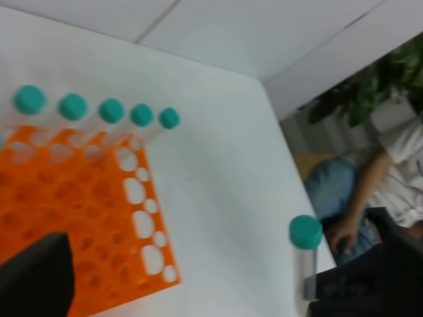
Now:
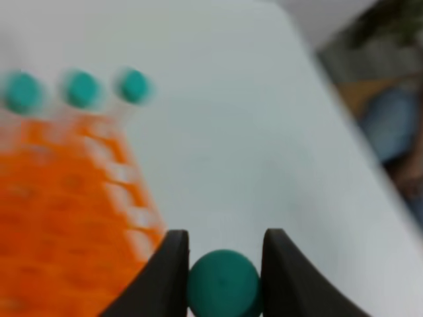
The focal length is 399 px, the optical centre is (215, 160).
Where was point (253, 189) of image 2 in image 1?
[219, 210]
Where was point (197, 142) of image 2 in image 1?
[183, 168]
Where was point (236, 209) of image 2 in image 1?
[206, 222]
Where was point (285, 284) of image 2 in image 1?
on the gripper
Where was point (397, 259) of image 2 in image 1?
hidden
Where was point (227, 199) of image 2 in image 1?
[200, 214]
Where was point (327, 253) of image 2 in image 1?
[267, 269]
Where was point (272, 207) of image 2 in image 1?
[231, 226]
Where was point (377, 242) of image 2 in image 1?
hidden
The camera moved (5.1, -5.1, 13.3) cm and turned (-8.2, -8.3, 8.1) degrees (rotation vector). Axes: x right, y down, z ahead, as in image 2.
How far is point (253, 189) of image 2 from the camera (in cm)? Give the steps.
Same point in image 1: (219, 210)
Lens distortion: small
With the camera's turn undone = (219, 210) rotated by (8.2, 8.3, -8.1) degrees = (280, 148)
Shift in y = 148 − 189 = -41 px
Pixels from centre = 148 − 160 = -12 px
Depth = (focal length × move down − pixels from centre × move ahead) ÷ shift = (399 × (-5.1) − (-12) × 13.3) ÷ (-41) = (-2034.9 − (-159.6)) ÷ (-41) = -1875.3 ÷ (-41) = 45.7 cm
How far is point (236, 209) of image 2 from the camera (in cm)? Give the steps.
Same point in image 1: (206, 222)
Lens distortion: small
With the camera's turn undone = (206, 222) rotated by (8.2, 8.3, -8.1) degrees = (269, 161)
Shift in y = 161 − 209 = -48 px
Pixels from centre = 161 − 160 = 1 px
Depth = (focal length × move down − pixels from centre × move ahead) ÷ shift = (399 × (-5.1) − 1 × 13.3) ÷ (-48) = (-2034.9 − 13.3) ÷ (-48) = -2048.2 ÷ (-48) = 42.7 cm
